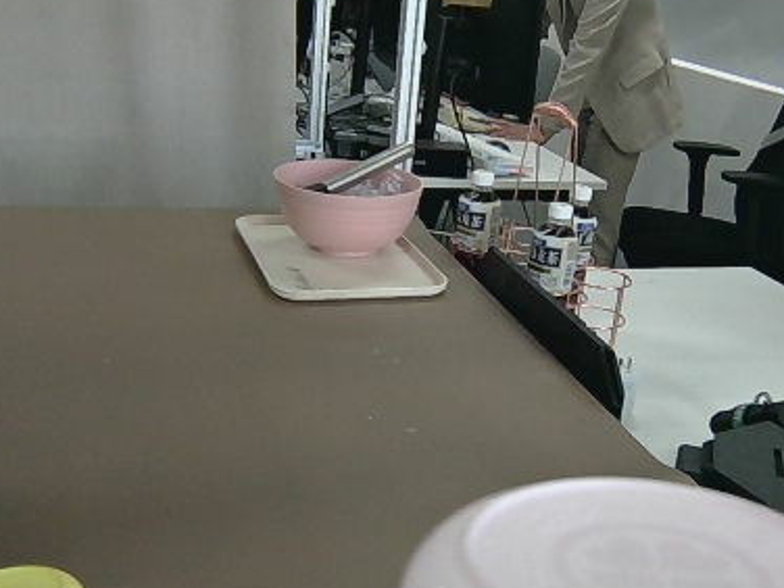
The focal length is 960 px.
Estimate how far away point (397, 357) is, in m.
1.004
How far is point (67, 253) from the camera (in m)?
1.183
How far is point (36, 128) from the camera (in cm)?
184.1
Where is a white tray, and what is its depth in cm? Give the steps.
Position in the image: (399, 272)
Edge pixels: (252, 251), (444, 286)
Size in the image = √((444 − 252)² + (286 − 251)²) = 195 px
True size ≈ 26.2 cm
Depth = focal length × true size / size in the image = 960 × 26.2 / 195 = 129.0 cm
